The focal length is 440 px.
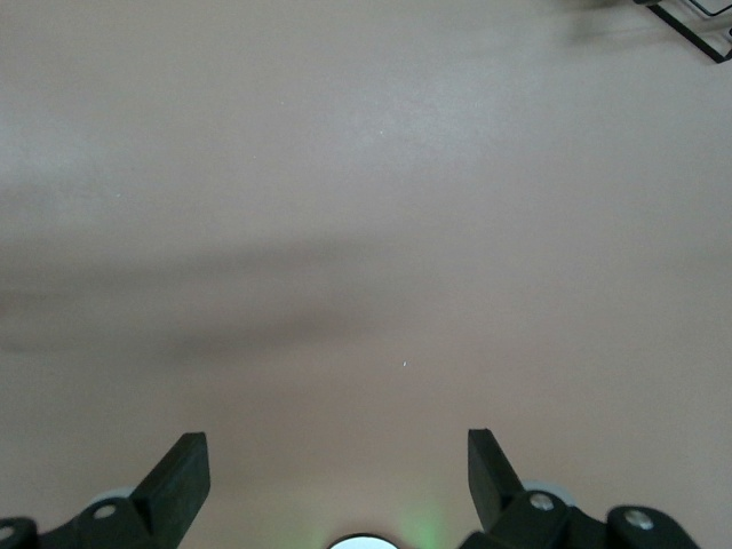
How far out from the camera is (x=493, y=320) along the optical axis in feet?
2.00

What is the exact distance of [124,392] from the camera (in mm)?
627

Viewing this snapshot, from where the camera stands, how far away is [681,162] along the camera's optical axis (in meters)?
0.57

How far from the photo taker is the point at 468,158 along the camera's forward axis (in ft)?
1.84

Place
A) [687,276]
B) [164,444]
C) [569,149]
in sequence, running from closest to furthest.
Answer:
[569,149]
[687,276]
[164,444]

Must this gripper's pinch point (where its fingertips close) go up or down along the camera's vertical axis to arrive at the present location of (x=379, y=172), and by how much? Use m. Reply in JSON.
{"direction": "up", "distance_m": 0.192}

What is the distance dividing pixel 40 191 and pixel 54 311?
0.16m

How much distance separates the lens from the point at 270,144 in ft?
1.82

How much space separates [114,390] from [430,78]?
60.2 cm

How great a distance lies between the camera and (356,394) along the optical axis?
2.078 feet

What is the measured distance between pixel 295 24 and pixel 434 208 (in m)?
0.28

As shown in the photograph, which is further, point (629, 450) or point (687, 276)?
point (629, 450)

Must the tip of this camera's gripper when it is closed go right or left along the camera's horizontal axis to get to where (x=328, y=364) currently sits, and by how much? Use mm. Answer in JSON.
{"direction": "left", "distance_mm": 45}

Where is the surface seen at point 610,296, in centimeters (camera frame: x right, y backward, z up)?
(33.2, -60.6, -2.8)

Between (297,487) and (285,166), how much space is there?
0.47 m

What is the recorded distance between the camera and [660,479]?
0.67 metres

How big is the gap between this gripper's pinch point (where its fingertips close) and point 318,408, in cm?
49.5

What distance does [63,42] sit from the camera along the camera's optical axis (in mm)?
523

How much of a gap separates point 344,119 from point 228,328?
319 millimetres

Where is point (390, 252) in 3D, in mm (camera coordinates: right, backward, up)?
(29, -587, 32)

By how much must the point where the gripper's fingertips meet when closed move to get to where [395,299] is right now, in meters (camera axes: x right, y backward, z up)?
(0.046, -0.439, 0.029)

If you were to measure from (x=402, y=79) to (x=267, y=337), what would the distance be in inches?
14.96

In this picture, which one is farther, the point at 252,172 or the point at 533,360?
the point at 533,360

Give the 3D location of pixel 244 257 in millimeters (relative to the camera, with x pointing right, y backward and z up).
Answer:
(-165, -586, 24)

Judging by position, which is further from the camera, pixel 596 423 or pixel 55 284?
pixel 596 423

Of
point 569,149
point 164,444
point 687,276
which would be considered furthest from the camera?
point 164,444

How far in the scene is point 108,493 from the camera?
0.66m
